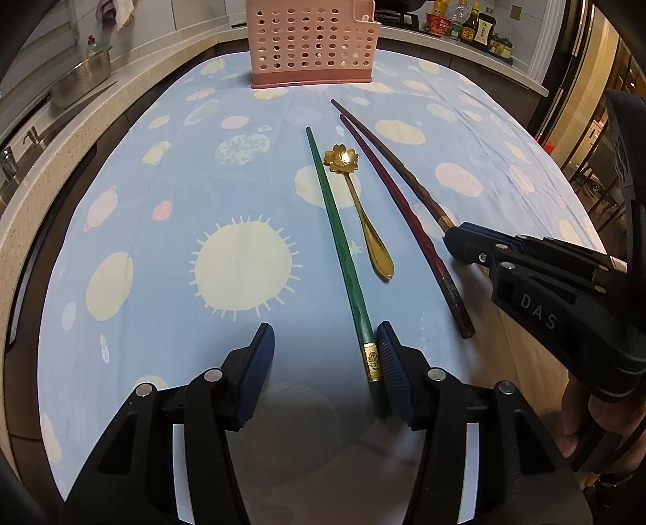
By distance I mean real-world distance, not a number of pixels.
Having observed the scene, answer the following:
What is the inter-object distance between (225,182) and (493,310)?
21.4 cm

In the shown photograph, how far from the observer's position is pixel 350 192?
0.175 m

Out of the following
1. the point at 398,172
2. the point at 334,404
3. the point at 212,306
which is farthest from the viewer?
the point at 398,172

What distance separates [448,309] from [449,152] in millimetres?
172

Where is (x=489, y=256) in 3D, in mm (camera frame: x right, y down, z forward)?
(92, -3, 115)

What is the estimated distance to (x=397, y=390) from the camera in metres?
0.081

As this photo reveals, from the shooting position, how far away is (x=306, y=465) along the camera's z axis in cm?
9.0

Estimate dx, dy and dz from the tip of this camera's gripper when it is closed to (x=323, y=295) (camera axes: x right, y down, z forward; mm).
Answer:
(0, -17, 5)

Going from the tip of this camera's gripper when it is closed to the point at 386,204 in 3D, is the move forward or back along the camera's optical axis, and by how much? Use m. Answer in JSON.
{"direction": "forward", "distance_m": 0.041}

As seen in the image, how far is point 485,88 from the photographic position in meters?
0.634

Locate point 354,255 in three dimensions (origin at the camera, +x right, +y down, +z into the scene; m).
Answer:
(0.019, -0.004, 0.149)

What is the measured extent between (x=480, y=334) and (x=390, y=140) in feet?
0.619

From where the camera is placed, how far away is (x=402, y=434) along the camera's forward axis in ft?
0.323

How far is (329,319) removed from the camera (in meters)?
0.129

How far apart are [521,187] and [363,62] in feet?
0.914

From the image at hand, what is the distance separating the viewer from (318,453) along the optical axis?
9.4cm

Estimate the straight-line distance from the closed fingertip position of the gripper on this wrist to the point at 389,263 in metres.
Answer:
0.053

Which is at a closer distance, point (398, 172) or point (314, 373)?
point (314, 373)

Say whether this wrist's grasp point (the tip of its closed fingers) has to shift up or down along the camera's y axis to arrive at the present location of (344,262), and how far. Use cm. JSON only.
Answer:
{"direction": "up", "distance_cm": 3.5}

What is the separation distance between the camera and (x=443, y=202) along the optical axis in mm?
176

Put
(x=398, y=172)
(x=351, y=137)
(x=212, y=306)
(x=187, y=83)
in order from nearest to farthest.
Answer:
(x=212, y=306) < (x=398, y=172) < (x=351, y=137) < (x=187, y=83)

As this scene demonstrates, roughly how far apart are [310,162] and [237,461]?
20.9 centimetres

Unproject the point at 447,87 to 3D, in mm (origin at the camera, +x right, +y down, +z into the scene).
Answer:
(234, -328, 338)

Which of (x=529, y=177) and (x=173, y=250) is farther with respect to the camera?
(x=529, y=177)

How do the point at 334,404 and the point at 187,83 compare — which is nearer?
the point at 334,404

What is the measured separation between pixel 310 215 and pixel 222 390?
0.121m

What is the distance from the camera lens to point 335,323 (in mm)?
128
